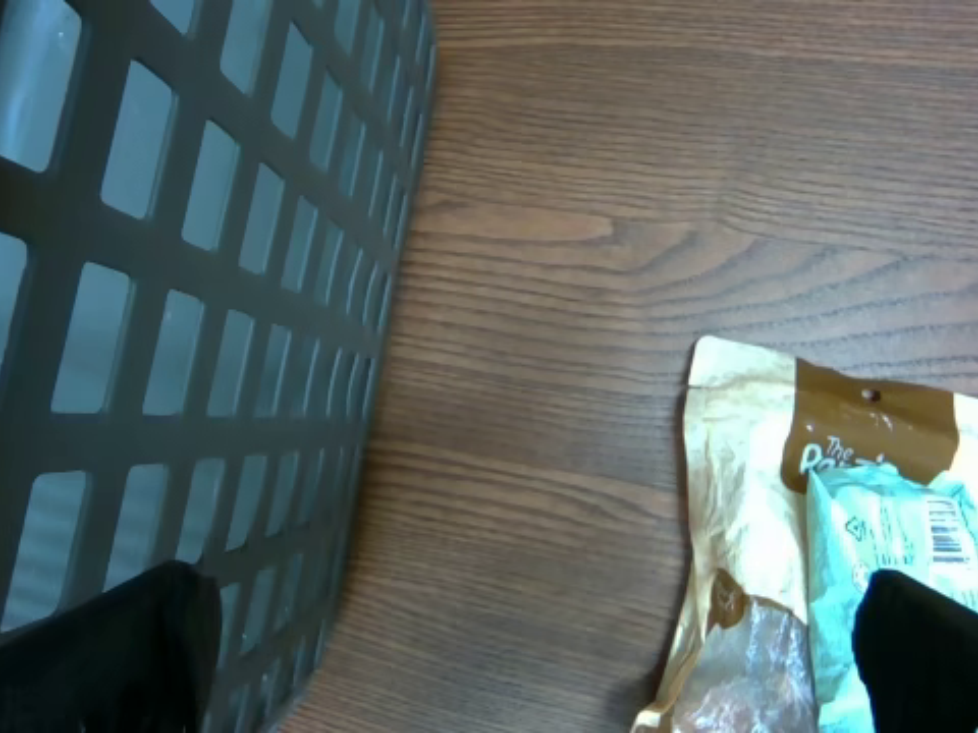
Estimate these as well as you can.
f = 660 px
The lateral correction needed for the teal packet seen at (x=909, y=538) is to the right.
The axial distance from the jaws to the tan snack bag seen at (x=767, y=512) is one hundred thirty-eight millimetres.
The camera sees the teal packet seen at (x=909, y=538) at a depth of two hundred forty-six millimetres.
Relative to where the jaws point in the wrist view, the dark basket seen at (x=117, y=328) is twenty-seven millimetres up.
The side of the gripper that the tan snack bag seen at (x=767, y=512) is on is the right.
